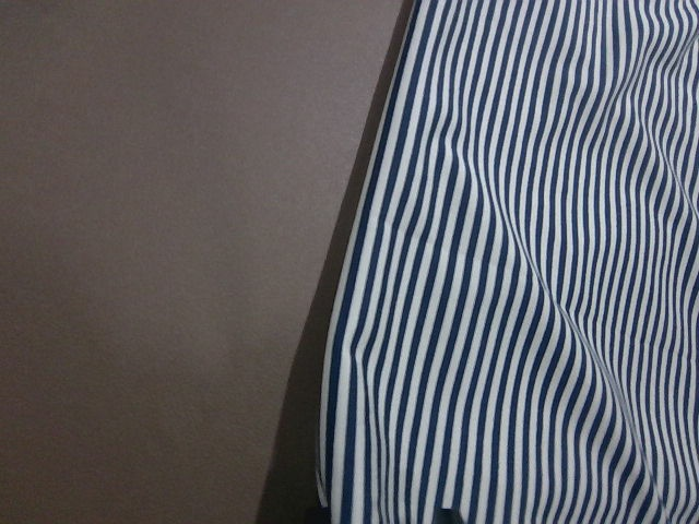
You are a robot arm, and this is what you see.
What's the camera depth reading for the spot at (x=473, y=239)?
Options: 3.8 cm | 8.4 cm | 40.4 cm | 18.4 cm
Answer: 18.4 cm
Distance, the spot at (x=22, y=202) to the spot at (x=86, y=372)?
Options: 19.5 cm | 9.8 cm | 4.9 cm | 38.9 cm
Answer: 4.9 cm
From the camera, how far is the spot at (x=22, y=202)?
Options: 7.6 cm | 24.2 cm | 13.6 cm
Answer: 13.6 cm
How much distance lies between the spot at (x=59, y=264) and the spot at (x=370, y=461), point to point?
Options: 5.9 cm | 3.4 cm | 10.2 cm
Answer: 10.2 cm
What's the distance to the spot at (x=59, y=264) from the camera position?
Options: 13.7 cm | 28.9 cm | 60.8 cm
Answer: 13.7 cm
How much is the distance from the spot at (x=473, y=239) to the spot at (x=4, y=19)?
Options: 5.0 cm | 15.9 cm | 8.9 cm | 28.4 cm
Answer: 15.9 cm
